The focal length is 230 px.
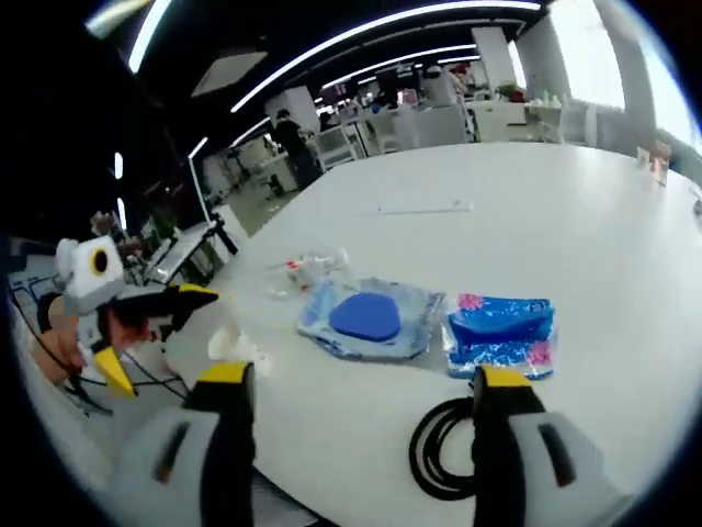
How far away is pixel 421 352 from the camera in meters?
0.261

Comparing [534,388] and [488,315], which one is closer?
[534,388]

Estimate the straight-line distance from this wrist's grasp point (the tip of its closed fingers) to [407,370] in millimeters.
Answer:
147

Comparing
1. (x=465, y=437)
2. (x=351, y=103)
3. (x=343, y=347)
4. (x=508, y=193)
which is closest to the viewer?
(x=465, y=437)

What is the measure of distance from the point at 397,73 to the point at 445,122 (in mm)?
2273

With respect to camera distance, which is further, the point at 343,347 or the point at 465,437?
the point at 343,347

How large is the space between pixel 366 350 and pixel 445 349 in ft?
0.334

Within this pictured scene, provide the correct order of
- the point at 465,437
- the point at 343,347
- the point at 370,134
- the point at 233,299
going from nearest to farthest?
the point at 465,437 → the point at 343,347 → the point at 233,299 → the point at 370,134

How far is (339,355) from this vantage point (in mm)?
300

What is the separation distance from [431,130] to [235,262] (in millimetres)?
1221

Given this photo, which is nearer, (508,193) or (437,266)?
(437,266)

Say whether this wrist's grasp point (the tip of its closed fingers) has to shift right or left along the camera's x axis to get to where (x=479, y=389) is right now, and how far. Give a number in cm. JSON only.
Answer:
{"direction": "right", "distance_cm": 4.5}

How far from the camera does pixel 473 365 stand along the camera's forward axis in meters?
0.216

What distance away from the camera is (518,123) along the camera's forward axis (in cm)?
305.4

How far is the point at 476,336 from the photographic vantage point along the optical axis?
0.230m

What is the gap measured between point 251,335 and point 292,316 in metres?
0.095

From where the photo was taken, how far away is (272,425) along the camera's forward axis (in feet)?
0.785

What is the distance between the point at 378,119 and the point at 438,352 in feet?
8.833

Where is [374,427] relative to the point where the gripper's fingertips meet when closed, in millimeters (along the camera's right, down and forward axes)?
(3, 122, 80)

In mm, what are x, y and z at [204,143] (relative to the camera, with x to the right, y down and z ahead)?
(-3834, -3005, 4019)

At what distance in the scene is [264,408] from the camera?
0.263 meters

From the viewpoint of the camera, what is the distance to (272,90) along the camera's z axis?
4.087 meters

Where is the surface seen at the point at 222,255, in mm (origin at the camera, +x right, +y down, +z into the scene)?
(-1326, -108, 1892)

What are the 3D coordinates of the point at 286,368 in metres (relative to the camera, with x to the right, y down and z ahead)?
(-0.113, 0.153, 0.309)

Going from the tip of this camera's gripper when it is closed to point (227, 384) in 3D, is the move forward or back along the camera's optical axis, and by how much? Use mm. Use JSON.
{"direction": "back", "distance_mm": 52}

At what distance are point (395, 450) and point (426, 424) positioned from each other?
0.043m

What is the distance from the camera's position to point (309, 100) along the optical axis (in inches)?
182.15
